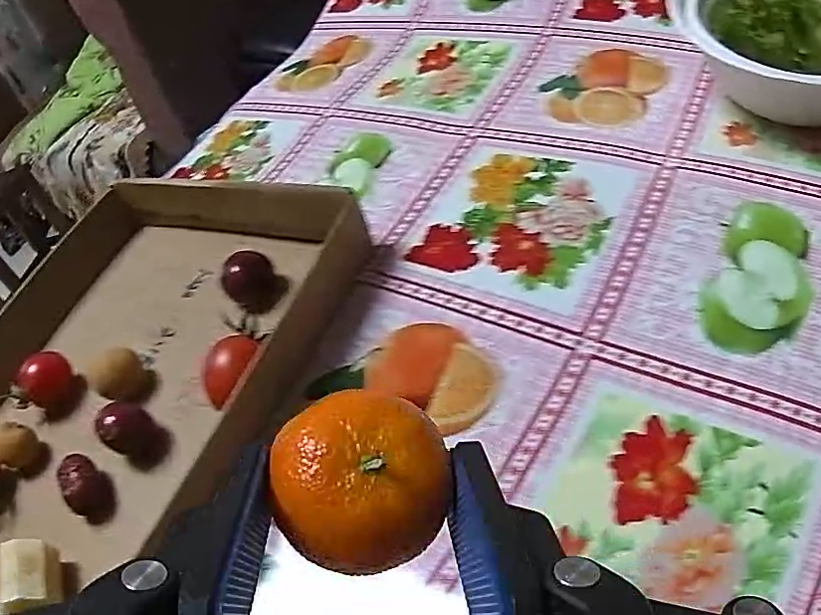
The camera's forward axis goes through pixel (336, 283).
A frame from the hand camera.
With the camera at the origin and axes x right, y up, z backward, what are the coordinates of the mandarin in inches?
(0.0, -1.2, -4.1)

